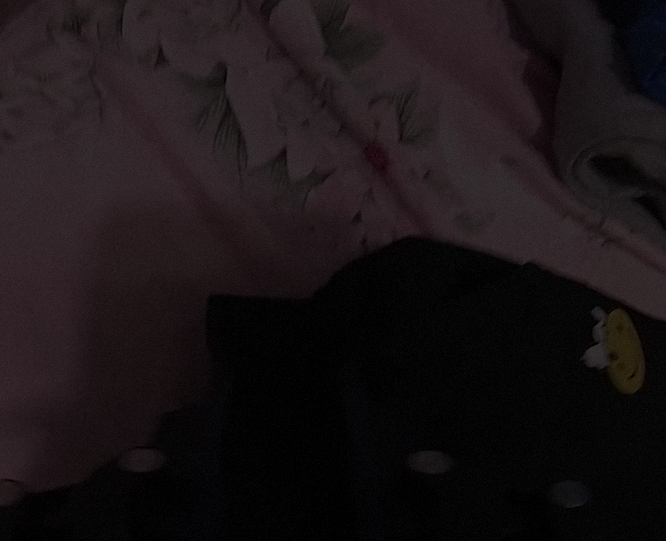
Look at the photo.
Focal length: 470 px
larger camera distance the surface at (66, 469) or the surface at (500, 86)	the surface at (500, 86)
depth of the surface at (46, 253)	136 mm
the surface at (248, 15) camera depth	207 mm
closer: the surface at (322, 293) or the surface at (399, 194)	the surface at (322, 293)
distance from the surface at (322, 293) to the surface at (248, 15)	151 mm
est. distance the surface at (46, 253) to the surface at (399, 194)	139 mm
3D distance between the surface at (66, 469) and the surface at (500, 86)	257 mm
